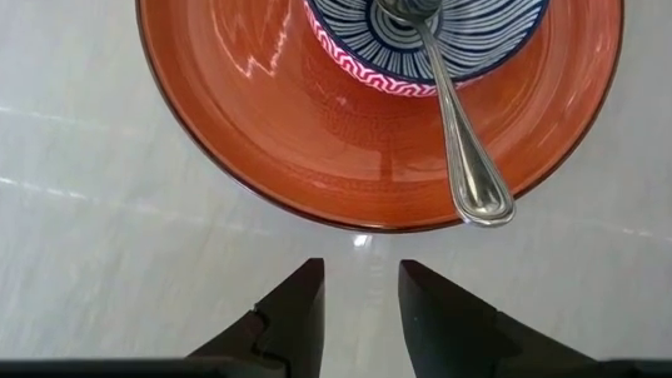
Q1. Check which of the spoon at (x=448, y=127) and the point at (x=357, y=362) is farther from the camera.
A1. Farther: the point at (x=357, y=362)

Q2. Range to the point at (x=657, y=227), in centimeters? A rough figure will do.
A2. 25 centimeters, roughly.

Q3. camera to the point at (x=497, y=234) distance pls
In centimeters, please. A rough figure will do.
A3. Looks like 24 centimeters.

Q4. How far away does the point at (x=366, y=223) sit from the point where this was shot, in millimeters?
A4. Looks like 211 millimeters.

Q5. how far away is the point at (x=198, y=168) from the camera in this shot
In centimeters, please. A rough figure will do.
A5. The camera is 23 centimeters from the point at (x=198, y=168).

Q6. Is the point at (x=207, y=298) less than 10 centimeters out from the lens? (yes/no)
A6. no

